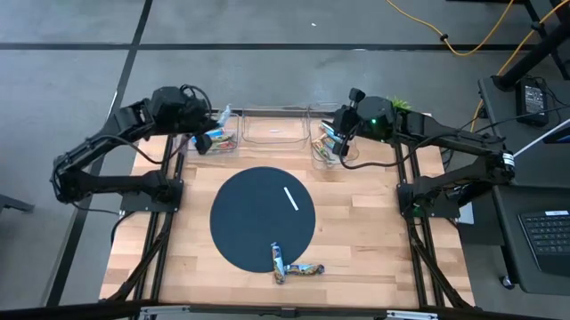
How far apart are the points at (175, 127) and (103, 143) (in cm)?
16.1
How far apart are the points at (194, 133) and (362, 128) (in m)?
0.447
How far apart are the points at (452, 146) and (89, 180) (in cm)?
91.7
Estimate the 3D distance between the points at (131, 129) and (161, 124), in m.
0.074
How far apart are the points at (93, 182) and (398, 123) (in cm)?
79.4
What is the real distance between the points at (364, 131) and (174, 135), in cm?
49.5
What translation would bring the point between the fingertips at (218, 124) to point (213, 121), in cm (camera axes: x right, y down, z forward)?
-1.1, -0.5, -2.0
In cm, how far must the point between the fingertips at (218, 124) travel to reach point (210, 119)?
3.3
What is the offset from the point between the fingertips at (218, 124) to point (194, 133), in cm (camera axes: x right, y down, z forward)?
-4.7, 3.7, -7.9
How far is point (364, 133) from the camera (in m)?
0.715
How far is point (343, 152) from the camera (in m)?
0.760
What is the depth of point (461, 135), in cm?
64.7
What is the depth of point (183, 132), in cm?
75.3
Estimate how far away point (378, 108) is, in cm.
62.5
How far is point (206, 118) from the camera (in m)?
0.814
